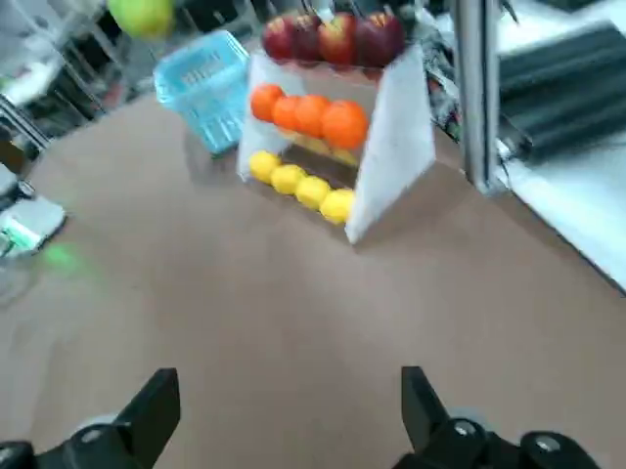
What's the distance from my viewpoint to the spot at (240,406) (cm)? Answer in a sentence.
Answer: Measured from the camera, the spot at (240,406) is 50.9 cm away.
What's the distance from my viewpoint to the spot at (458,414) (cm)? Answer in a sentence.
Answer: Measured from the camera, the spot at (458,414) is 41.9 cm away.
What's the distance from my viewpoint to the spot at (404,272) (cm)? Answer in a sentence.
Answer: Measured from the camera, the spot at (404,272) is 56.7 cm away.
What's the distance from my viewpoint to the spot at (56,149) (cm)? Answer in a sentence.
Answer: Measured from the camera, the spot at (56,149) is 142.0 cm away.
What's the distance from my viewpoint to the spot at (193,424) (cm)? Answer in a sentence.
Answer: Measured from the camera, the spot at (193,424) is 51.4 cm away.
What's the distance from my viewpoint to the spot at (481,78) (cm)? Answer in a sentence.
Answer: Measured from the camera, the spot at (481,78) is 45.0 cm away.
